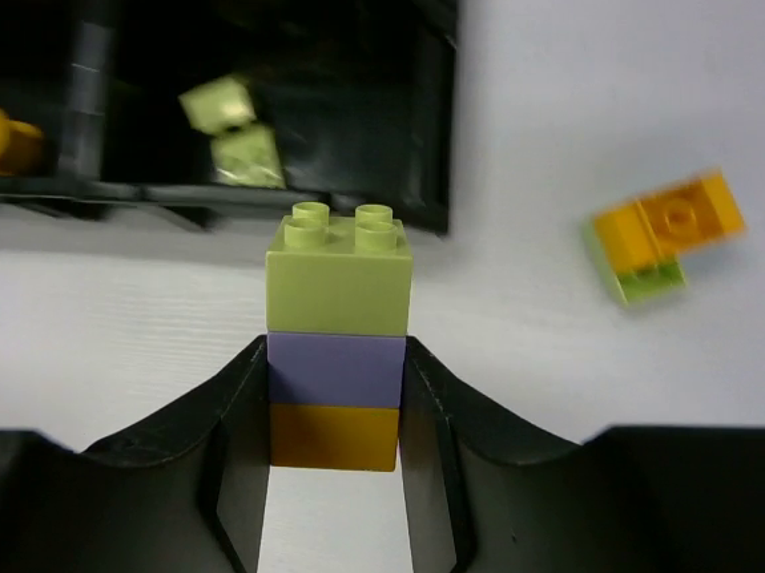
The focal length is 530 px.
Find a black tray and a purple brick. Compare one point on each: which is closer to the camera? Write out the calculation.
Black tray: pixel (83, 45), depth ≈ 25.1 cm
Purple brick: pixel (317, 368), depth ≈ 12.2 cm
Comparison: 12.2 < 25.1
Closer: purple brick
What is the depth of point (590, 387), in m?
0.274
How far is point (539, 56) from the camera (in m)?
0.296
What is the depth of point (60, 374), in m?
0.321
